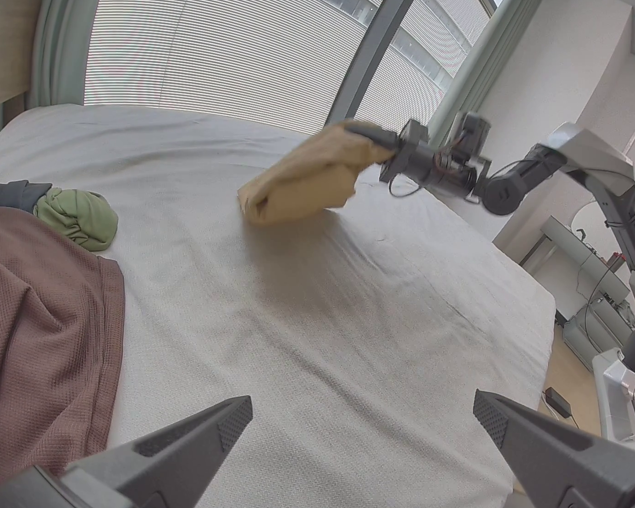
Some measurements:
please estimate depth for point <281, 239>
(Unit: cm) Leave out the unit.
38.9

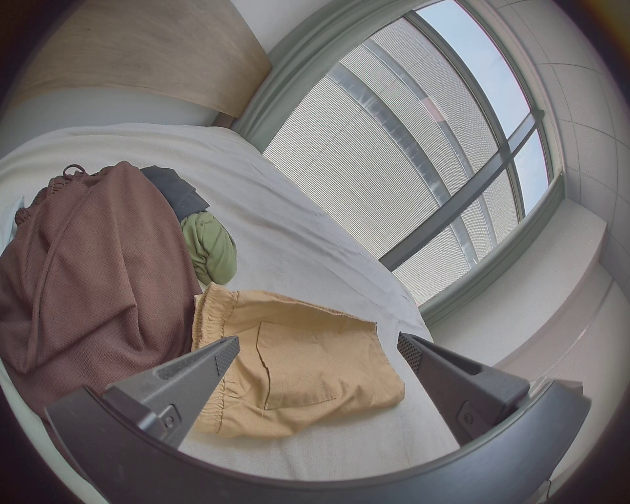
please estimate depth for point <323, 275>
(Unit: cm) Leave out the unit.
49.9

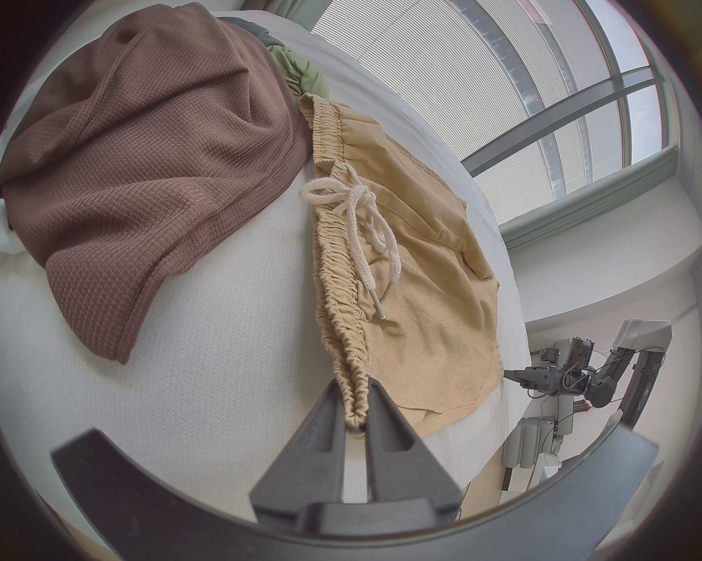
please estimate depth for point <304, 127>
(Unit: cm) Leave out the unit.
16.3

